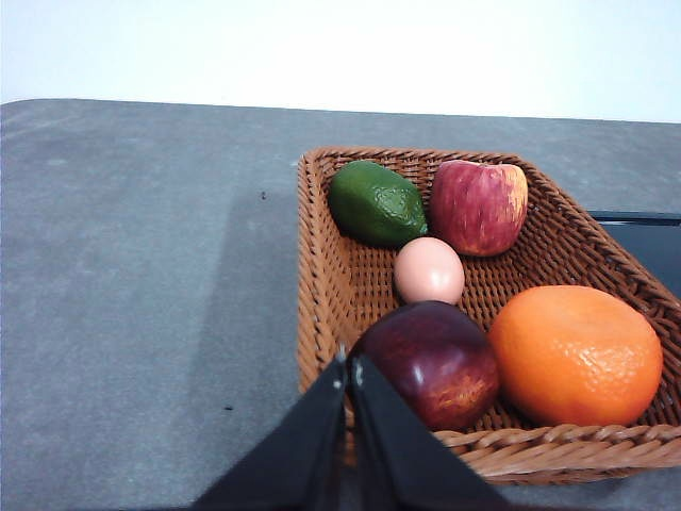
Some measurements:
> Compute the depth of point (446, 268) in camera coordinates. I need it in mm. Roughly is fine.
292
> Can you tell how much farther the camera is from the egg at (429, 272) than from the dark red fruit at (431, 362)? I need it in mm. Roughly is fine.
90
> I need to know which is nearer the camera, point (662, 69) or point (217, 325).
point (217, 325)
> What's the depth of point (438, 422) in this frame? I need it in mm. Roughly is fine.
197
